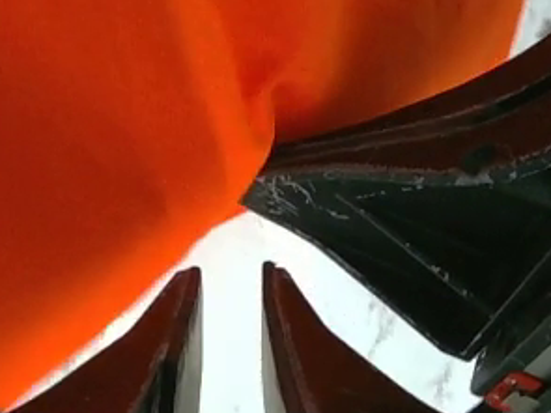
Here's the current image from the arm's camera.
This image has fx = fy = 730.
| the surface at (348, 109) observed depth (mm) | 205 |
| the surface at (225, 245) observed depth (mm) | 257 |
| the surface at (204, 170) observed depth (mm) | 178 |
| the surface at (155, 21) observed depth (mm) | 160 |
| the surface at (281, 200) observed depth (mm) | 201 |
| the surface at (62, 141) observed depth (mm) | 160 |
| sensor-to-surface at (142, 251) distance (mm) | 178 |
